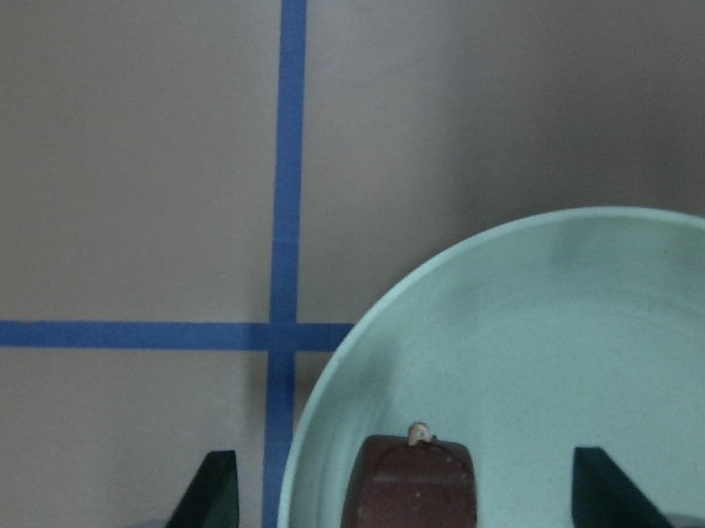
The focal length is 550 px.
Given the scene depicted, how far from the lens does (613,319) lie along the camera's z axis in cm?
18.5

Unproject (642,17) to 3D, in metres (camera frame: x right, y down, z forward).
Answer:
(0.106, -0.090, 0.198)

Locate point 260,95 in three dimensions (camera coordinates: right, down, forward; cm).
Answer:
(-3.5, -6.4, 20.7)

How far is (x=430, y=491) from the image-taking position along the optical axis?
14.7 centimetres

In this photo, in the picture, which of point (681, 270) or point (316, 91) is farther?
point (316, 91)

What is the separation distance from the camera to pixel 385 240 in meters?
0.20

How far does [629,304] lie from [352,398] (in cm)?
9.9

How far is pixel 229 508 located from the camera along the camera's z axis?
0.14 meters

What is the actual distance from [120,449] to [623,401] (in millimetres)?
176

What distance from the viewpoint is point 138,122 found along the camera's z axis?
210mm

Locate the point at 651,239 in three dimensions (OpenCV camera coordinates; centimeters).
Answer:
(9.4, -0.8, 17.1)

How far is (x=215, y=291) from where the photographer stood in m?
0.20

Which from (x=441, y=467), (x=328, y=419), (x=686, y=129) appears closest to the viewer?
(x=441, y=467)

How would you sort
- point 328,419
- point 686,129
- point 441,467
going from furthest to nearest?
point 686,129
point 328,419
point 441,467

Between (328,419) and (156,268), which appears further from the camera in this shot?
(156,268)

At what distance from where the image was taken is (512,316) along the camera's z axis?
18.7 centimetres

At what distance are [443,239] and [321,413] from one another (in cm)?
7.4

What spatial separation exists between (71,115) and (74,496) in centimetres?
14.2

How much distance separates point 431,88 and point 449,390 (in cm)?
10.9

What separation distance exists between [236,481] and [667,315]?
0.483 ft

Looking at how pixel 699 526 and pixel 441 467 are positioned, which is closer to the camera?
pixel 441 467

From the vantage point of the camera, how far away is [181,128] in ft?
0.68

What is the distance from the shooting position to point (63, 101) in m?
0.21
